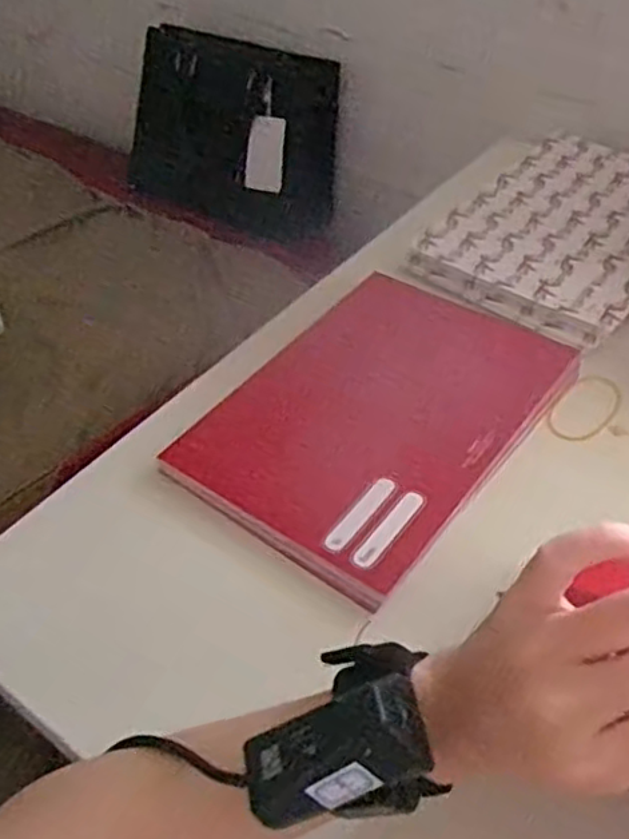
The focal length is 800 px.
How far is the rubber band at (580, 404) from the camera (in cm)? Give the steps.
Edge pixels: (612, 381), (561, 440)
True size ≈ 5.5 cm
Apparent size = √((612 - 561)² + (440 - 381)²) = 78 px
Distance from the camera = focal length × true size / apparent size = 800 × 5.5 / 78 = 56.4 cm
